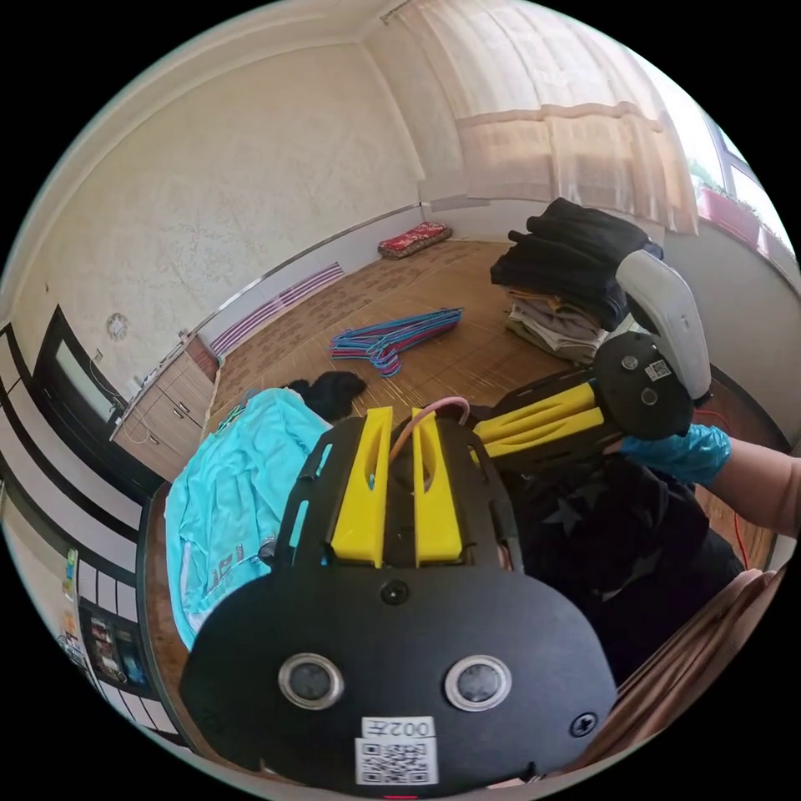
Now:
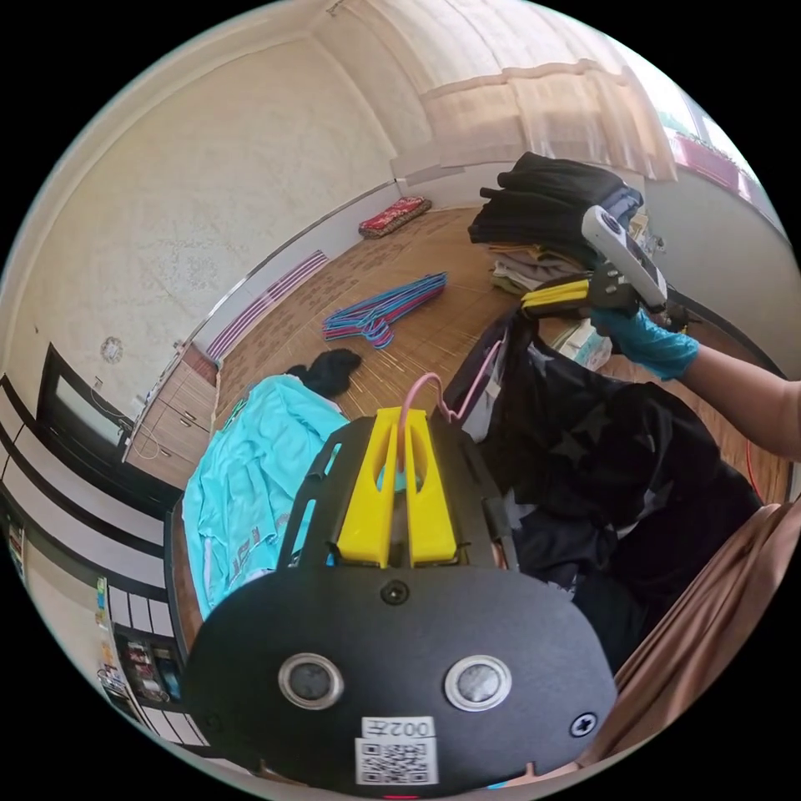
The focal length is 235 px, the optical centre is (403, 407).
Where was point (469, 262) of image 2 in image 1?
[484, 299]
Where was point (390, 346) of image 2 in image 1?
[396, 377]
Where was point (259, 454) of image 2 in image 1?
[251, 467]
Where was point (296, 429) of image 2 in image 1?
[292, 450]
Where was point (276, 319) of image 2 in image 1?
[284, 326]
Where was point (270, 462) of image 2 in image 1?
[261, 479]
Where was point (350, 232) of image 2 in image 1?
[370, 249]
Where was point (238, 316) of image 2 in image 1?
[247, 316]
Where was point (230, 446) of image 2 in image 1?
[222, 453]
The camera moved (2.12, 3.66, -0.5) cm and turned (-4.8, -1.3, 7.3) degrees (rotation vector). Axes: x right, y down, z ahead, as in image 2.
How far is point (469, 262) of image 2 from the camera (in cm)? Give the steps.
Match in image 1: (484, 299)
Lens distortion: too large to triangulate
Depth by eye: about 84.0 cm
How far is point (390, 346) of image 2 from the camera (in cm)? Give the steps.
Match in image 1: (396, 377)
Lens distortion: small
Without the rotation = (396, 377) rotated by (4.8, 1.3, -7.3) degrees = (396, 358)
Parallax in y = 358 - 346 = 12 px
Pixels from centre = 358 - 407 = -49 px
Depth = (focal length * move down - pixels from centre * move ahead) / parallax = (235 * 3.66 - (-49) * (-0.5)) / 12 = (860.1 - 24.5) / 12 = 835.6 / 12 = 69.6 cm
